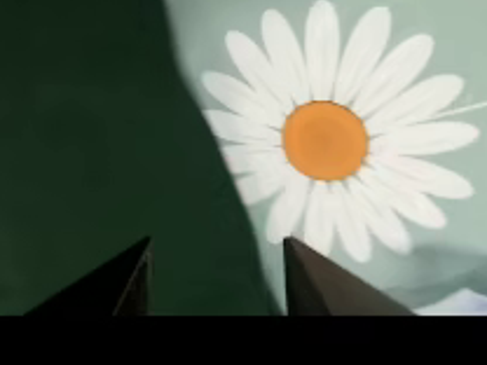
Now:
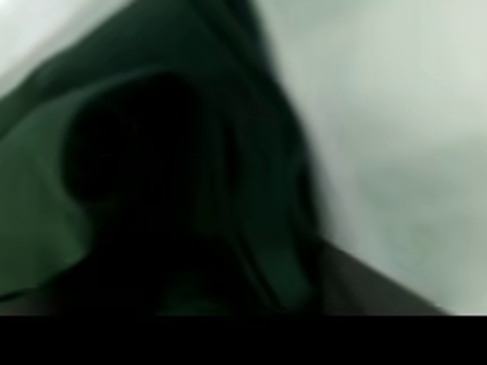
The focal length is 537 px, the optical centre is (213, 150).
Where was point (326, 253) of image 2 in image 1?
on the gripper
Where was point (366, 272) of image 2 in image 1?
on the gripper
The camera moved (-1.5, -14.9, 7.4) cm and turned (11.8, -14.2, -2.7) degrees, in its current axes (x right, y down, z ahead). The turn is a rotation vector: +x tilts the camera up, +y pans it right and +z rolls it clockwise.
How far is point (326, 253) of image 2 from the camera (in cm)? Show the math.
Match in image 1: it moves with the camera, so can't triangulate
Estimated depth ≈ 17.2 cm
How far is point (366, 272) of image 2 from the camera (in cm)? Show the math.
Match in image 1: it moves with the camera, so can't triangulate
Estimated depth ≈ 15.7 cm
